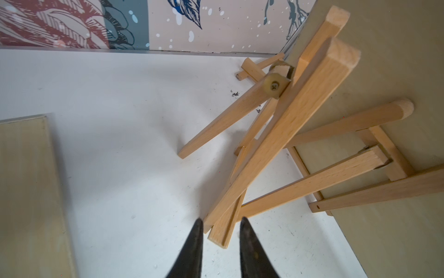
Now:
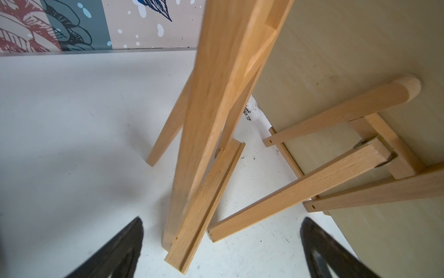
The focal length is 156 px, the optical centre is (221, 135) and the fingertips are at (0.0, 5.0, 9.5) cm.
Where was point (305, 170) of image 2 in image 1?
[312, 172]
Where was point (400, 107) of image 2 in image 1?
[397, 123]
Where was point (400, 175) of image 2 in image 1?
[395, 177]
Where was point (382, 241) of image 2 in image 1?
[378, 239]
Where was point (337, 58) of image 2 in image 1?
[350, 79]
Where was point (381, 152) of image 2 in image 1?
[380, 157]
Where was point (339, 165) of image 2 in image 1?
[345, 165]
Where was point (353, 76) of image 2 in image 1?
[362, 95]
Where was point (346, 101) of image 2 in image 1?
[355, 114]
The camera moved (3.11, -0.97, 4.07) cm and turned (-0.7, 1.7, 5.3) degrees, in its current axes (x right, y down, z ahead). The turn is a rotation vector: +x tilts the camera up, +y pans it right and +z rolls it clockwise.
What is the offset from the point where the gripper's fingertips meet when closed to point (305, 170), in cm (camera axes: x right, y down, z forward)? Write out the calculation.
In image 1: (312, 172)
Lens distortion: small
Corrected for the turn = (312, 172) rotated by (0.7, -1.7, -5.3) degrees = (309, 161)
Disparity in y = 161 − 170 = -9 px, too small to triangulate
Depth by eye ≈ 30.3 cm
Right of the camera ≈ 16.3 cm
Down from the camera ≈ 6.3 cm
From the fingertips = (right, down, depth) − fingertips = (16.3, 6.3, 30.3) − (0.0, 5.0, 9.5) = (16.3, 1.3, 20.8) cm
Between the fingers? no
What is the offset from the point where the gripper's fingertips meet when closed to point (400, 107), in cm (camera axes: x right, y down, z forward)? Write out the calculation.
In image 1: (397, 123)
Lens distortion: small
Corrected for the turn = (397, 123) rotated by (0.7, -1.7, -5.3) degrees = (385, 106)
Disparity in x = 385 − 400 = -15 px
Pixels from centre = 385 − 221 = 164 px
Depth = (focal length × move right − pixels from centre × move ahead) ÷ disparity = (156 × 3.11 − 164 × 4.07) ÷ (-15) = (485.16 − 667.48) ÷ (-15) = -182.32 ÷ (-15) = 12.2 cm
Right of the camera ≈ 14.1 cm
Down from the camera ≈ -2.0 cm
From the fingertips = (right, down, depth) − fingertips = (14.1, -2.0, 12.2) − (0.0, 5.0, 9.5) = (14.1, -7.0, 2.7) cm
Between the fingers? no
